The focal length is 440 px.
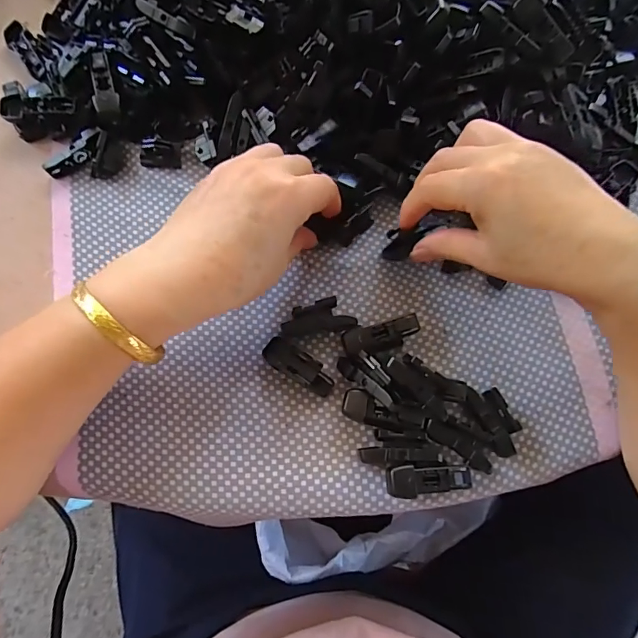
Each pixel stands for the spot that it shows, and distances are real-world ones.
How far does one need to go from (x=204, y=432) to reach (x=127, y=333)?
87mm

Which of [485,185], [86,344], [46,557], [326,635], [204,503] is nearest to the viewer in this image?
[86,344]

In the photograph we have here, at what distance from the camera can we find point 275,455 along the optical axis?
0.856 feet

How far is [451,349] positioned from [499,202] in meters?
0.099

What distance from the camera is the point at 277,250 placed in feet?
0.741

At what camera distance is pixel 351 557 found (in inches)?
18.29

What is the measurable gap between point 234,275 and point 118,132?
0.172 meters

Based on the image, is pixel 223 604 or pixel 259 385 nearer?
pixel 259 385

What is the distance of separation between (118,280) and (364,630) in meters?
0.280

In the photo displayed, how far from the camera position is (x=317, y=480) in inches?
10.13

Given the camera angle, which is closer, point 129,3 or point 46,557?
point 129,3

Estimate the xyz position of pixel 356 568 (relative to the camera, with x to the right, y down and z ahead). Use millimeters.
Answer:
(39, 264, 464)

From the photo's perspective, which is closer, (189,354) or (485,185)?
(485,185)

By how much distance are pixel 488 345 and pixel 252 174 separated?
0.588 ft

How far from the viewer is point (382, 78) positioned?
0.277 metres

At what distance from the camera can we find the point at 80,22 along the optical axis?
1.055 ft

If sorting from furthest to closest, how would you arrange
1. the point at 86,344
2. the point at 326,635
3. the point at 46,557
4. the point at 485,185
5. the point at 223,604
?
the point at 46,557 > the point at 223,604 > the point at 326,635 > the point at 485,185 > the point at 86,344

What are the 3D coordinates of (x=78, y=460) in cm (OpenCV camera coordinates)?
(-14.0, 8.2, 25.6)

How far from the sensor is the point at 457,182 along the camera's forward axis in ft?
0.751

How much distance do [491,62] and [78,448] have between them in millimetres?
346

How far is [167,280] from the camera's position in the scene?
0.207 meters

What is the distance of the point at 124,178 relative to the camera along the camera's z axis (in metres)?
0.306

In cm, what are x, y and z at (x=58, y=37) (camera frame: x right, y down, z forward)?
(-19.0, -20.5, 32.1)
